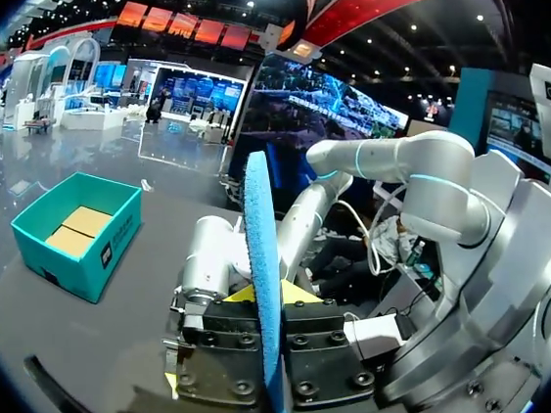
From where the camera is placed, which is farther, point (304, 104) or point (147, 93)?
point (147, 93)

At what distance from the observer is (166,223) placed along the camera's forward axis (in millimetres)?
694

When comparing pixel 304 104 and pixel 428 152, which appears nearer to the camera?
pixel 428 152

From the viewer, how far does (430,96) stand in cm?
475.6

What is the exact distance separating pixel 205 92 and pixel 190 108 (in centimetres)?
68.5

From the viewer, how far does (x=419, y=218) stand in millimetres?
270

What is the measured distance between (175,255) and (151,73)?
6.887 metres

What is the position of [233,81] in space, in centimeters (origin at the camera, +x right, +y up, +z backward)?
(-137.7, 397.7, -567.4)

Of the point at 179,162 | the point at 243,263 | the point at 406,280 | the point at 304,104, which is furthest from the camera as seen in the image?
the point at 179,162

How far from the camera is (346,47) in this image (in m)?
4.752

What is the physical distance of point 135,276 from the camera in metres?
0.437

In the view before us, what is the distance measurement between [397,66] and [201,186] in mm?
6423

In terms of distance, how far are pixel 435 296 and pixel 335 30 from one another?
576.9cm

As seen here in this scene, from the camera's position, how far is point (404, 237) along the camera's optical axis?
155.1 cm

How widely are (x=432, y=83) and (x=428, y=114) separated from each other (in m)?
1.321

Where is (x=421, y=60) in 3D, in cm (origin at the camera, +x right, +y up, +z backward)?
(388.0, 396.1, -345.0)

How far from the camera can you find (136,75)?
175.07 inches

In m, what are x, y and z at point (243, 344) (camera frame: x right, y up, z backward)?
(-0.013, -0.053, -0.066)

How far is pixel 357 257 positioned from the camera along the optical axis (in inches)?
67.29

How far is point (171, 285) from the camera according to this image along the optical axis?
0.471 metres

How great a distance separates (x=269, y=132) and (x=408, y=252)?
1.827 m

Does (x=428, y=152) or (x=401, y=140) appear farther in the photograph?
(x=401, y=140)

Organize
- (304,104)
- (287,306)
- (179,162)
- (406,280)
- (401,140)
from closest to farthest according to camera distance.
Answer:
(287,306)
(401,140)
(406,280)
(304,104)
(179,162)
